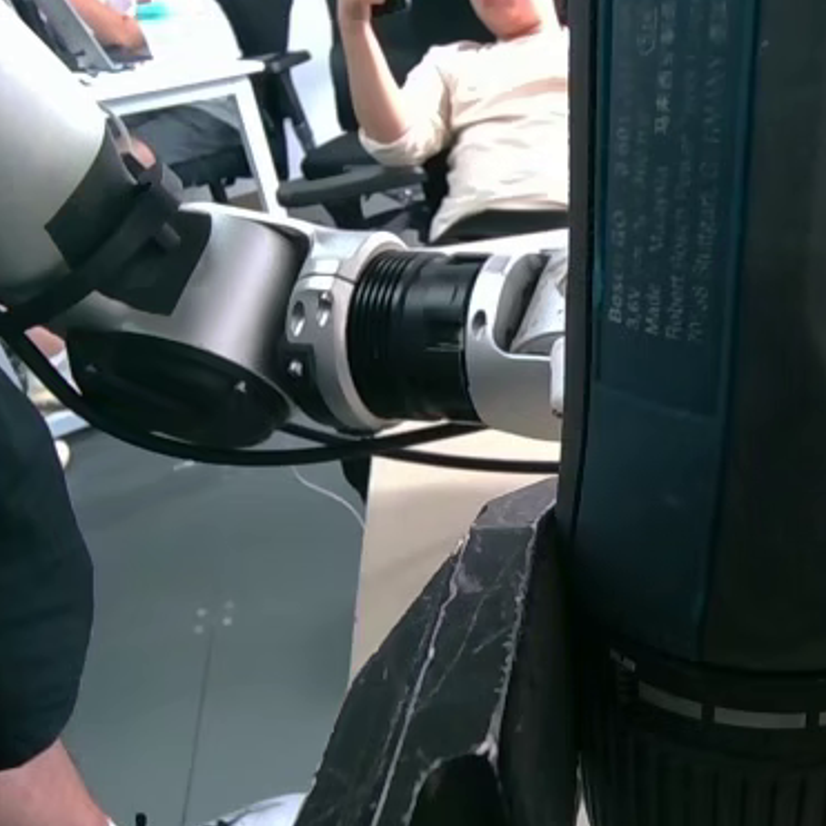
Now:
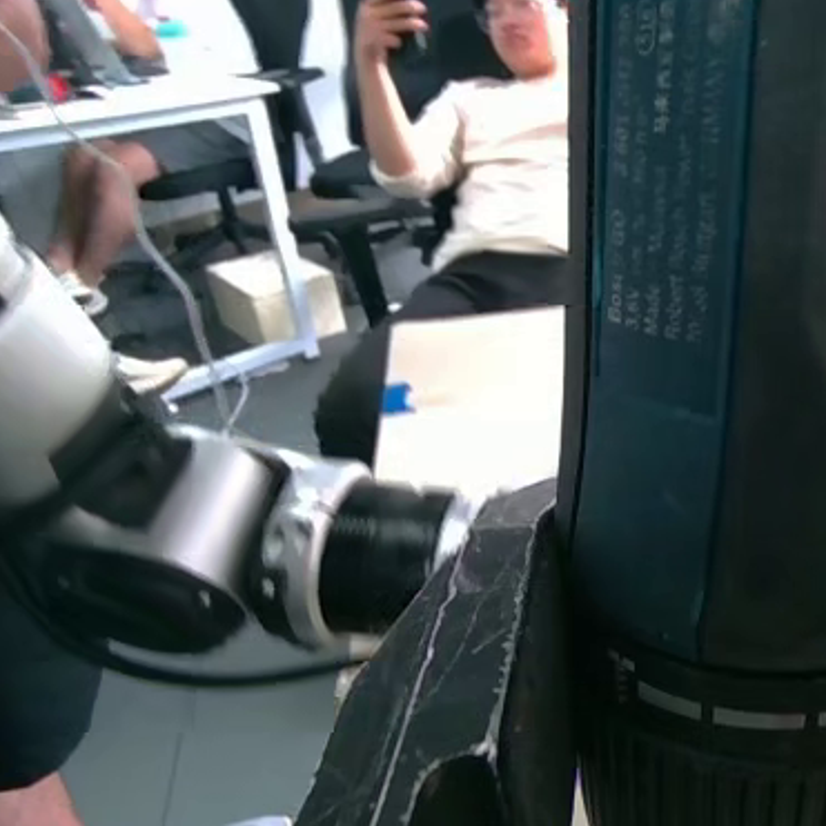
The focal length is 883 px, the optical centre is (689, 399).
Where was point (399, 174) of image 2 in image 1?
[390, 141]
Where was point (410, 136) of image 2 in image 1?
[398, 101]
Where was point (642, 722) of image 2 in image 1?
on the gripper
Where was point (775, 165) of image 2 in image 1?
on the gripper
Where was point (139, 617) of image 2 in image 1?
moved
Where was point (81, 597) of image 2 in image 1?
moved
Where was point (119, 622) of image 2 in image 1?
moved
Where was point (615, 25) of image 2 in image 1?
on the gripper
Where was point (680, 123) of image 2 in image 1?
on the gripper
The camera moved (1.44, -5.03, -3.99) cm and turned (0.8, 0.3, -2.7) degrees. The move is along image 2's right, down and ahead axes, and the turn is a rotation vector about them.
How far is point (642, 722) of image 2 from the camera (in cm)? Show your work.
Match in image 1: it moves with the camera, so can't triangulate
Depth ≈ 7.7 cm
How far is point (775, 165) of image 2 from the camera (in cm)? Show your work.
Match in image 1: it moves with the camera, so can't triangulate
Depth ≈ 5.9 cm
